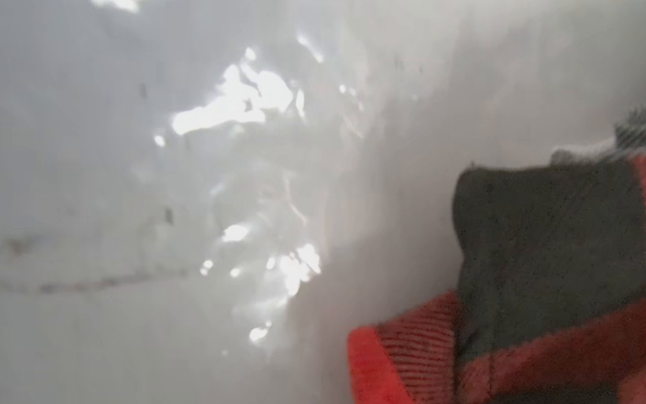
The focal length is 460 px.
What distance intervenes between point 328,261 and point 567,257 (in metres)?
0.042

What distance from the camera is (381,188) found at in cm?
8.2

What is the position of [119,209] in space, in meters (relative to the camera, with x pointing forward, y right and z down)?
(0.071, -0.028, 0.002)

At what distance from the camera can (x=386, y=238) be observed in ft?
0.270

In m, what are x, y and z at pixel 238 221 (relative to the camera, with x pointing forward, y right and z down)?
(0.076, -0.012, 0.003)

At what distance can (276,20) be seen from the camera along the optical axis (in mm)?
76

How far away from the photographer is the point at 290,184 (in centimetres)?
7.8

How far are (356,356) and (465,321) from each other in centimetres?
2.0

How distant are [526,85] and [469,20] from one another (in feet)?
0.054

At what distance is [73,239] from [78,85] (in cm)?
1.9

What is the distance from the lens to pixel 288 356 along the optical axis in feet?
0.260

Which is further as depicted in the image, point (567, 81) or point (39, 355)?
point (567, 81)

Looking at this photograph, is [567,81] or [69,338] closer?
[69,338]

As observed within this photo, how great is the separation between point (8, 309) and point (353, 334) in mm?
48

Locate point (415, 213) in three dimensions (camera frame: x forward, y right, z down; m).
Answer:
(0.084, 0.017, 0.002)

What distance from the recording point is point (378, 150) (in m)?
0.081

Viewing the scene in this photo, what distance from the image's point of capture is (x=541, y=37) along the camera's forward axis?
3.55 inches

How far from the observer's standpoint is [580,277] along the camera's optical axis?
0.075 metres

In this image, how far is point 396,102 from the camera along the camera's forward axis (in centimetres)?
8.2

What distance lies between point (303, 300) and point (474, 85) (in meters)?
0.048
